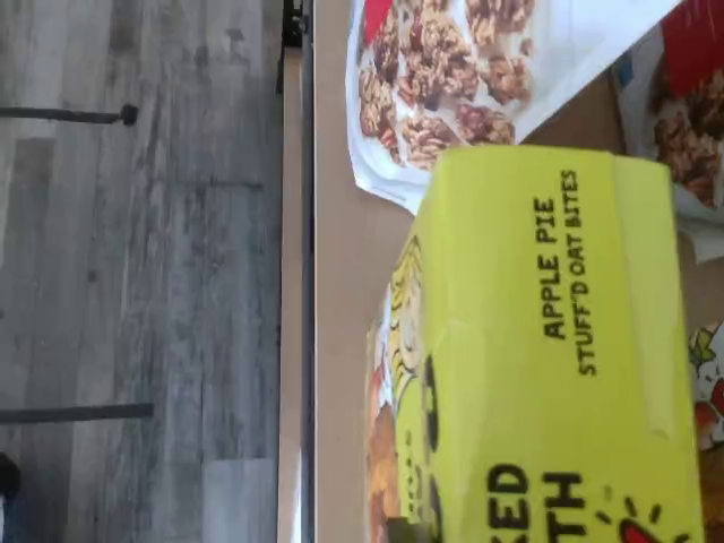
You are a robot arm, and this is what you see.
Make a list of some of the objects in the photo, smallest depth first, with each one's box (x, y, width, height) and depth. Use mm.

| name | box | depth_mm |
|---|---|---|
| white pecan bag | [346, 0, 333, 213] | 230 |
| white pecan bag | [614, 0, 110, 231] | 291 |

